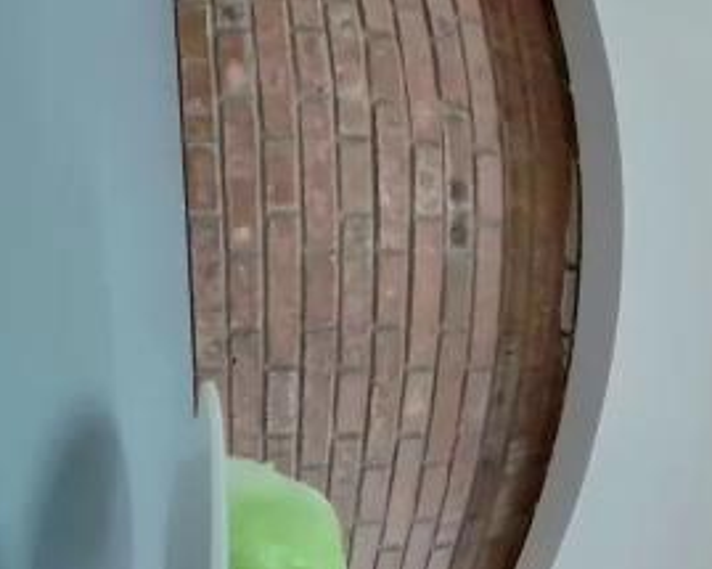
<question>The spot at pixel column 377, row 440 is how far from the camera (mm)? Roughly is fine.</question>
<answer>669mm</answer>
<question>From where the camera stands, is the spot at pixel column 289, row 48 or the spot at pixel column 149, row 48 closer?</question>
<answer>the spot at pixel column 149, row 48</answer>
<question>Which of the spot at pixel column 382, row 504 and the spot at pixel column 194, row 112 is at the greater distance from the camera?</question>
<answer>the spot at pixel column 382, row 504</answer>
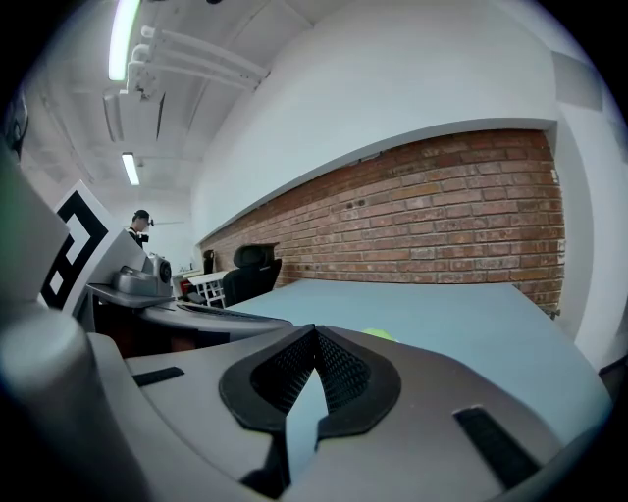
<question>The brick wall near column 442, row 221 is how far from the camera (mm)? Roughly is fine.</question>
<answer>516mm</answer>
<question>From where the camera stands, is the spot at pixel column 359, row 266 or the spot at pixel column 247, row 152 closer?</question>
<answer>the spot at pixel column 359, row 266</answer>
<question>Which of the spot at pixel column 384, row 319 and the spot at pixel column 413, row 228 is at the greater distance from the camera?</question>
<answer>the spot at pixel column 413, row 228</answer>
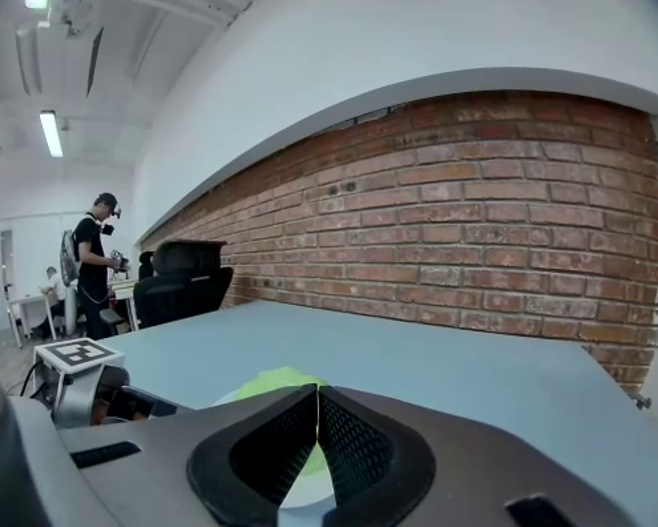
<question>The spot at pixel column 347, row 286 is how far from the camera (mm)? Roughly is fine.</question>
<answer>676mm</answer>
<question>From where the camera stands, is the spot at pixel column 226, row 312 or the spot at pixel column 435, row 252 closer?</question>
<answer>the spot at pixel column 435, row 252</answer>
<question>Which of the spot at pixel column 452, row 351 and the spot at pixel column 418, row 328 is at the greater distance from the camera?</question>
<answer>the spot at pixel column 418, row 328</answer>
